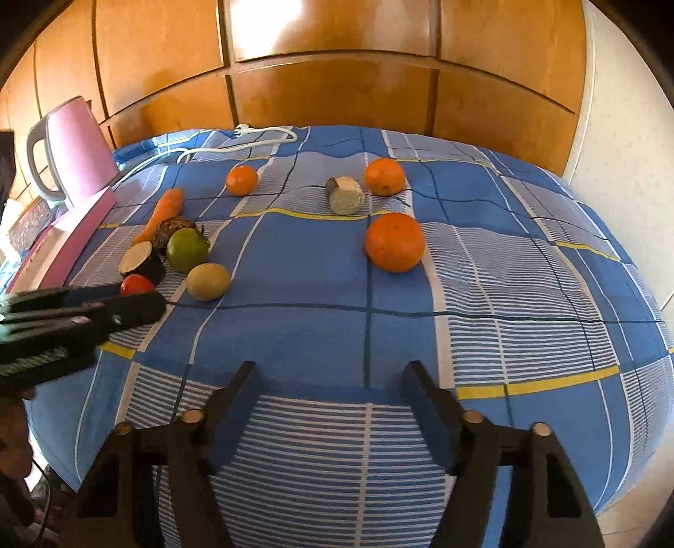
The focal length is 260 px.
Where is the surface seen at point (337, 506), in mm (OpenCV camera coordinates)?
(3, 88, 81)

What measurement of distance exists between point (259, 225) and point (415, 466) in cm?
20.6

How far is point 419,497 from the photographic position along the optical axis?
8.0cm

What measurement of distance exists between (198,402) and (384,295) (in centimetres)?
11.7

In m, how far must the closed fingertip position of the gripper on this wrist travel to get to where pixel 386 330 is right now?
0.03

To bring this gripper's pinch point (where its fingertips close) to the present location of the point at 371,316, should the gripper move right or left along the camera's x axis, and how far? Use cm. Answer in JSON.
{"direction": "right", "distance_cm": 2.1}

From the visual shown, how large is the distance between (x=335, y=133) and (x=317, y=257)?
30.7 cm

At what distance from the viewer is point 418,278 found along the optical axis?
6.19 inches

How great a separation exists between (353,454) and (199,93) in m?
0.62

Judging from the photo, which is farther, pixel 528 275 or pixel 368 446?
pixel 528 275

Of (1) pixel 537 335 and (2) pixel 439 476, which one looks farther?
(1) pixel 537 335

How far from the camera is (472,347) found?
124mm

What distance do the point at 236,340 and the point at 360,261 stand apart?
9.5 cm

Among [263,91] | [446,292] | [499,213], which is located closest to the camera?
[446,292]

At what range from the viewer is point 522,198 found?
0.26 metres

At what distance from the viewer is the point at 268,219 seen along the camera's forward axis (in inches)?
8.55

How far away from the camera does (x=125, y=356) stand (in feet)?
0.40

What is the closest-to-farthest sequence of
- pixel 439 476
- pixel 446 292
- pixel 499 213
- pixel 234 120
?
pixel 439 476 → pixel 446 292 → pixel 499 213 → pixel 234 120

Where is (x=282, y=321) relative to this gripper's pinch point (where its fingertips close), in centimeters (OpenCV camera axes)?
(-2.8, -2.2, 1.2)

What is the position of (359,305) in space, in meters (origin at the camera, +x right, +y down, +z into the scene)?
(0.016, 0.007, 0.144)

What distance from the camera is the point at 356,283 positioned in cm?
15.9

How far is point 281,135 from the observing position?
371 mm

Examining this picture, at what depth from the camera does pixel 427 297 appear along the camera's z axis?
146 millimetres

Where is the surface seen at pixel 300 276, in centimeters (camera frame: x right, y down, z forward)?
(-2.0, -1.1, 16.8)

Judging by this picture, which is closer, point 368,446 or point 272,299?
point 368,446

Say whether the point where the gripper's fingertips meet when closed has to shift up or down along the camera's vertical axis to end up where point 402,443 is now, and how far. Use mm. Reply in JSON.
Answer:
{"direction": "down", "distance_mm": 29}
